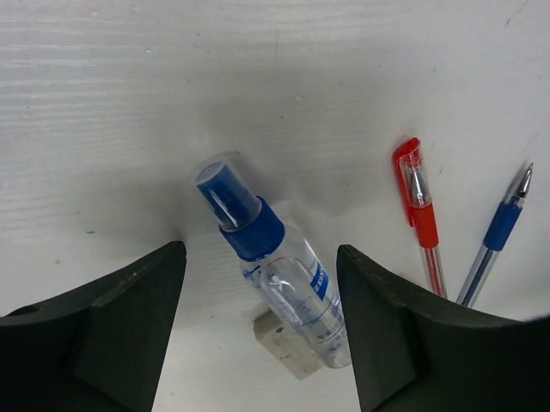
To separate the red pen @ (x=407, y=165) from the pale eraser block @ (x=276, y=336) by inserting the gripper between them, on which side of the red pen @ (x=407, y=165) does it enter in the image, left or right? Left.
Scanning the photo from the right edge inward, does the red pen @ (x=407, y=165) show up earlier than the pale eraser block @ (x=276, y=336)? Yes.
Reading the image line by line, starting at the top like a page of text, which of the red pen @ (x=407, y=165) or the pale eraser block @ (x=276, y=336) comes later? The pale eraser block.
